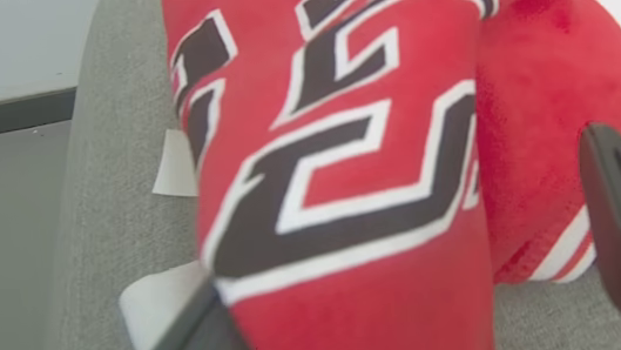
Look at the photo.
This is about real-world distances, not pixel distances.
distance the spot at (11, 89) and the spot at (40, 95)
Around 1.2 inches.

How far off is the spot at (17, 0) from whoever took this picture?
Roughly 26.5 inches.

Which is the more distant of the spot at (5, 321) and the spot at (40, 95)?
The spot at (40, 95) is deeper.

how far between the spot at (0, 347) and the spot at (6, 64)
Looks like 12.1 inches.

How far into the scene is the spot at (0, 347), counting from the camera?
Depth: 25.0 inches.

